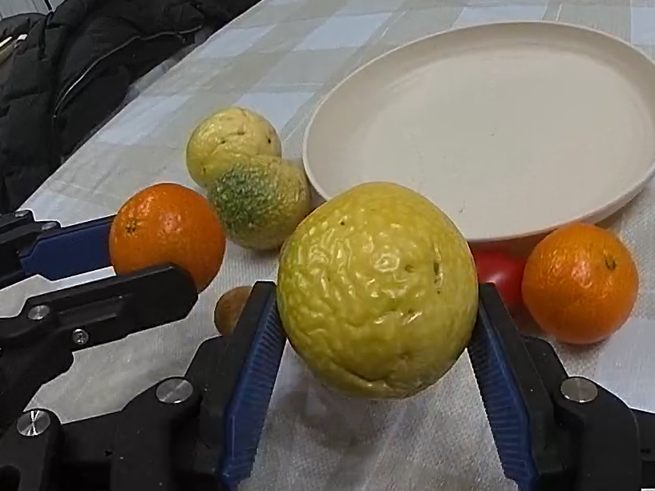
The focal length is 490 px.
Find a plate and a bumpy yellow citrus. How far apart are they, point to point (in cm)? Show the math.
Plate: pixel (527, 127), depth ≈ 26.5 cm
Bumpy yellow citrus: pixel (375, 287), depth ≈ 10.0 cm
Gap in the image plane ≈ 9.9 cm
Depth gap = 26.5 - 10.0 = 16.5 cm
Distance = sqrt(gap in the image plane^2 + depth gap^2) = sqrt(9.9^2 + 16.5^2) = 19.2 cm
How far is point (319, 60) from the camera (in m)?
0.433
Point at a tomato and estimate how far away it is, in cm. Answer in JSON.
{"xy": [500, 268], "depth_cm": 17.1}
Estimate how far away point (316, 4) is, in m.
0.594
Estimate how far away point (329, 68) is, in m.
0.411
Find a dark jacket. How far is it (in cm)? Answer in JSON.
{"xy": [77, 62], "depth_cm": 75.8}
